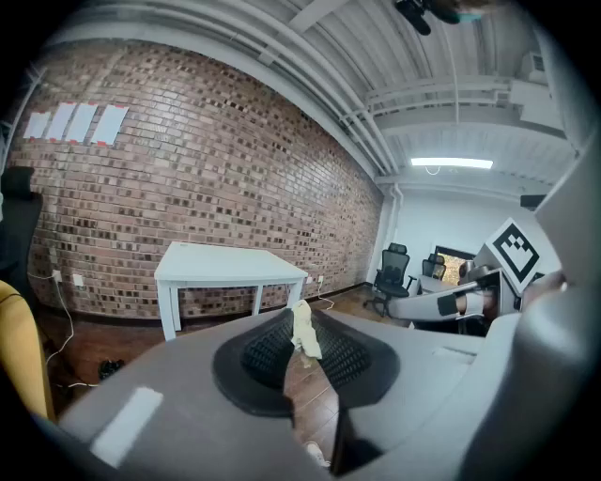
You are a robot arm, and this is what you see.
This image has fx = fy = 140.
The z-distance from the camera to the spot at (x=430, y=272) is 2.0 m.
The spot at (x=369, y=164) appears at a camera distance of 2.4 m.
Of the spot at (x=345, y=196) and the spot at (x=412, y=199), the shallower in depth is the spot at (x=345, y=196).
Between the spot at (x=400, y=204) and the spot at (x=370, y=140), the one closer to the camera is the spot at (x=370, y=140).
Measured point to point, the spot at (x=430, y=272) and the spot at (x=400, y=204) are 1.6 m apart.
